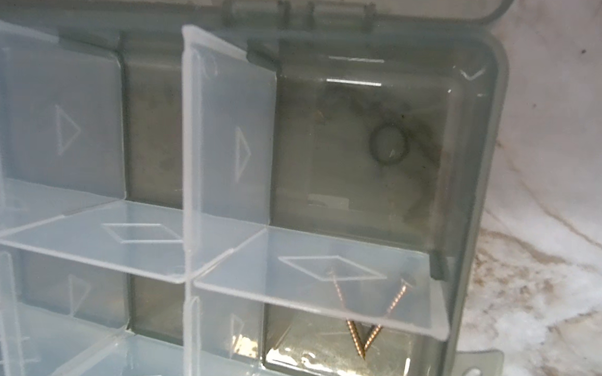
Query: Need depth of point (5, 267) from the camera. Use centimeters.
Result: 13 cm.
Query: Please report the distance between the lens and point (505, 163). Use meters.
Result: 0.12 m.
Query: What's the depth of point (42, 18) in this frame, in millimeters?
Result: 118 mm.
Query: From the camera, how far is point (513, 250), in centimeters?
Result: 12 cm.
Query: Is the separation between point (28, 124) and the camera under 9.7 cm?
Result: No.
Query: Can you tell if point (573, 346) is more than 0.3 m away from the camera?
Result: No.
